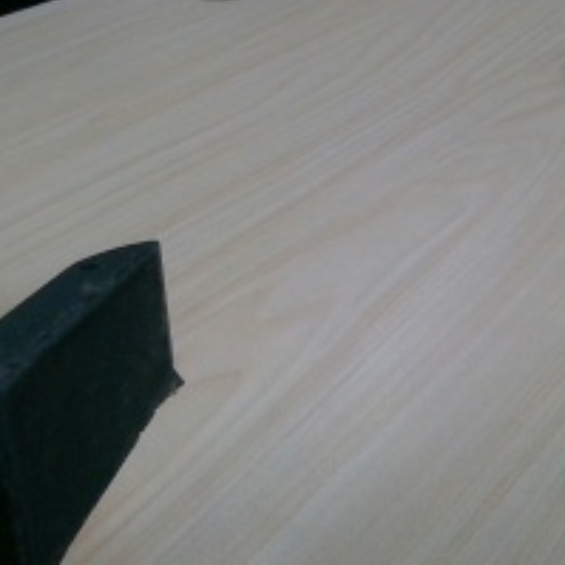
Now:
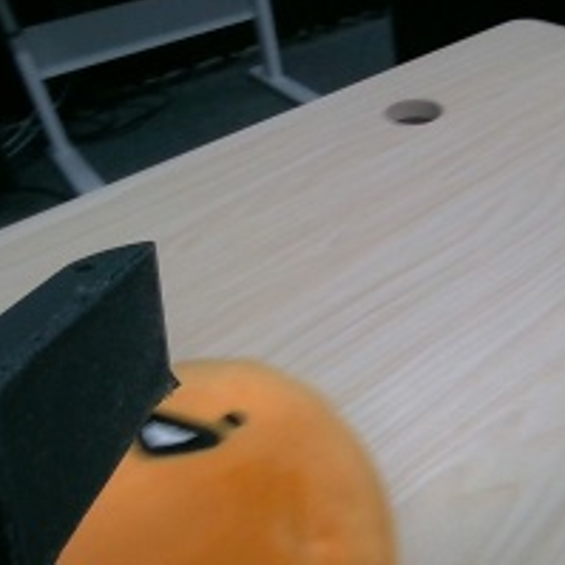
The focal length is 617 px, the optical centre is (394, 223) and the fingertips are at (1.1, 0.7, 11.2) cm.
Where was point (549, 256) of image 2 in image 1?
[343, 124]
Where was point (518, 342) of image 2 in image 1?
[284, 213]
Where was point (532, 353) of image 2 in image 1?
[297, 224]
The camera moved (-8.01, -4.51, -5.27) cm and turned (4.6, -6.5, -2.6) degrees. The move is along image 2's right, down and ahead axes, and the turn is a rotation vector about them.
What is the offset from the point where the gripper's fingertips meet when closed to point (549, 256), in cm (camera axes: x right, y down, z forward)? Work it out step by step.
Same point in image 1: (343, 124)
Lens distortion: small
Without the rotation = (343, 124) rotated by (-4.6, 6.5, 2.6) degrees = (417, 174)
Shift in x = 417 - 549 = -132 px
Pixels from centre = 417 - 394 = 23 px
Depth = (focal length · move right - pixels from centre · move ahead) / shift = (617 · (-8.01) - 23 · (-5.27)) / (-132) = (-4942.17 - (-121.21)) / (-132) = -4820.96 / (-132) = 36.5 cm
Right of the camera = (x - centre x) · depth / focal length = (549 - 394) · 36.5 / 617 = 9.2 cm
Down from the camera = (y - centre y) · depth / focal length = (256 - 223) · 36.5 / 617 = 2.0 cm
Offset = (right, down, depth) - fingertips = (9.2, 2.0, 36.5) - (1.1, 0.7, 11.2) = (8.1, 1.3, 25.3) cm
Would closing now pinch that exact spot? no
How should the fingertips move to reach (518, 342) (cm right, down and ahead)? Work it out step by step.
Same point in image 1: (284, 213)
Lens distortion: small
Without the rotation = (284, 213) rotated by (-4.6, 6.5, 2.6) degrees = (354, 259)
Shift in x = 354 - 518 = -164 px
Pixels from centre = 354 - 394 = -40 px
Depth = (focal length · move right - pixels from centre · move ahead) / shift = (617 · (-8.01) - (-40) · (-5.27)) / (-164) = (-4942.17 - 210.8) / (-164) = -5152.97 / (-164) = 31.4 cm
Right of the camera = (x - centre x) · depth / focal length = (518 - 394) · 31.4 / 617 = 6.3 cm
Down from the camera = (y - centre y) · depth / focal length = (342 - 223) · 31.4 / 617 = 6.1 cm
Offset = (right, down, depth) - fingertips = (6.3, 6.1, 31.4) - (1.1, 0.7, 11.2) = (5.2, 5.4, 20.2) cm
Would closing now pinch that exact spot? no
